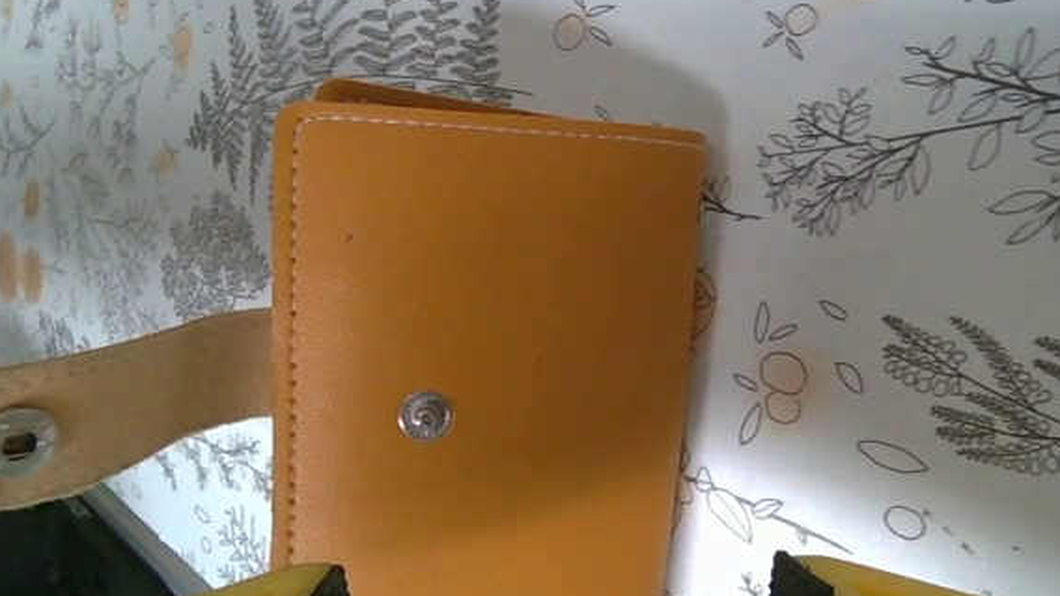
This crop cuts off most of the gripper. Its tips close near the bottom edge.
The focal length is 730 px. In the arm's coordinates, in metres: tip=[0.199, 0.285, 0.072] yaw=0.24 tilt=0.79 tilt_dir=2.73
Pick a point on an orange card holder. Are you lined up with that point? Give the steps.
Orange card holder: at (482, 430)
Spot straight below the gripper: (752, 500)
Error right in the image ~ -0.033 m
Error up in the image ~ 0.016 m
Image right, in the arm's axes = (cos(yaw), sin(yaw)) = (cos(0.24), sin(0.24)) = (0.971, 0.238)
Image up, in the arm's axes = (-sin(yaw), cos(yaw)) = (-0.238, 0.971)
Move = error right * image right + error up * image up = -0.033 * (0.971, 0.238) + 0.016 * (-0.238, 0.971) = (-0.036, 0.008) m
Target = tip + move = (0.199, 0.285) + (-0.036, 0.008) = (0.163, 0.293) m
Distance to move = sqrt((-0.036)**2 + 0.008**2) = 0.037 m
Lined up (within 0.02 m)? 0.037 >= 0.02, so no
